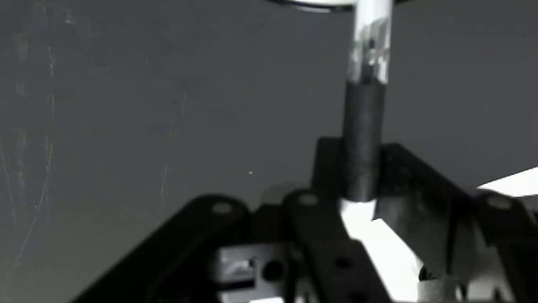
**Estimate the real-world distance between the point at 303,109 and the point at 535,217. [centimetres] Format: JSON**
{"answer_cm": 23.8}

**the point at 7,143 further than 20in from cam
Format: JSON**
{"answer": false}

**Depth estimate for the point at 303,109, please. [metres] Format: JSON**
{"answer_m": 0.354}

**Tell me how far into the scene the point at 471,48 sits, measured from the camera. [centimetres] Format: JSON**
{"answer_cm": 31.3}

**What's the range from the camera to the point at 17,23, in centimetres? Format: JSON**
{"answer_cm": 28.1}

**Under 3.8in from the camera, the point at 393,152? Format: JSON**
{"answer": false}

